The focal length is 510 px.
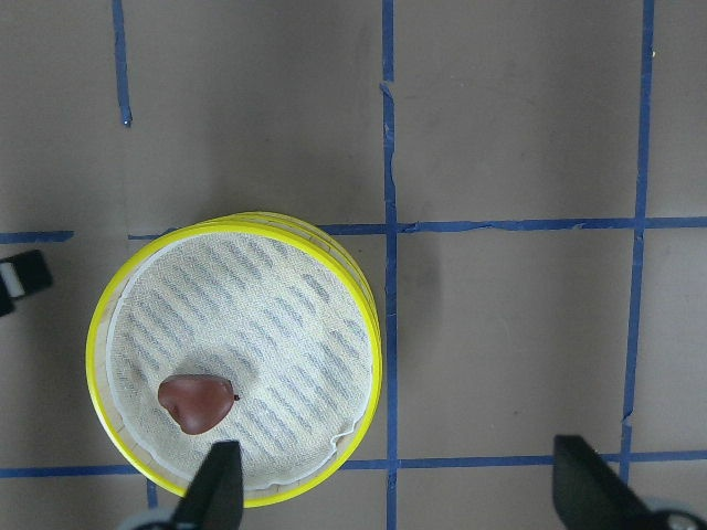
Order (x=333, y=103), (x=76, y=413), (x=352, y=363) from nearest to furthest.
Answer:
(x=352, y=363) → (x=333, y=103) → (x=76, y=413)

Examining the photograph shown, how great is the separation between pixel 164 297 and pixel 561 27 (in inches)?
16.37

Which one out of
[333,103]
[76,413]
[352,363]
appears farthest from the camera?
[76,413]

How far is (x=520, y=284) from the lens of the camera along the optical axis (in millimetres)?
493

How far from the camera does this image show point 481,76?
18.36 inches

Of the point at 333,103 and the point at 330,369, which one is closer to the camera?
the point at 330,369

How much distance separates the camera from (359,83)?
46.7 cm

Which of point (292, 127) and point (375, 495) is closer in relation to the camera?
point (292, 127)

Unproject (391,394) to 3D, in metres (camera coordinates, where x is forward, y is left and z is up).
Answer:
(0.507, -0.035, -0.128)

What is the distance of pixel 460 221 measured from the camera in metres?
0.484

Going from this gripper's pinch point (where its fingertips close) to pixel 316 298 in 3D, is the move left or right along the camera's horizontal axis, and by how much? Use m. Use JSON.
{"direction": "left", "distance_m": 0.043}

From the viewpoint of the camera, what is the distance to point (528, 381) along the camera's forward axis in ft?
1.660

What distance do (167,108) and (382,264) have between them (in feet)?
0.802

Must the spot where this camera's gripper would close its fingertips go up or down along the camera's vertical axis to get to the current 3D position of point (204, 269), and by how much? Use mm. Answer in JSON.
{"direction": "up", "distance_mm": 54}

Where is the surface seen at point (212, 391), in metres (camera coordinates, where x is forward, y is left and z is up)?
(0.399, 0.111, -0.098)

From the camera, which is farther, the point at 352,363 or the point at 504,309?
the point at 504,309

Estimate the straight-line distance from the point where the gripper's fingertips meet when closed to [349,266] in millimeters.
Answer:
254

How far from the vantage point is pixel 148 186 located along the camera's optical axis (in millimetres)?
479

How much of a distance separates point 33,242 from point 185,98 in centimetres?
19.9

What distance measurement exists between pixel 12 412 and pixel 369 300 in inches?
15.12

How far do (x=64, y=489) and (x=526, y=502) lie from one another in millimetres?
471

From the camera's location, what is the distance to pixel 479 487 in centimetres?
52.2

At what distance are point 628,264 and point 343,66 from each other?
12.84 inches

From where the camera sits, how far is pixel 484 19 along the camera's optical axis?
459 mm

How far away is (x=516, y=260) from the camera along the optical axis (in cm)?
48.9

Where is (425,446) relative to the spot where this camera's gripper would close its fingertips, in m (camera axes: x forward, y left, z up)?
(0.355, -0.058, -0.125)

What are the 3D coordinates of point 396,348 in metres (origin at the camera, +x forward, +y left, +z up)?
(0.501, -0.039, -0.081)
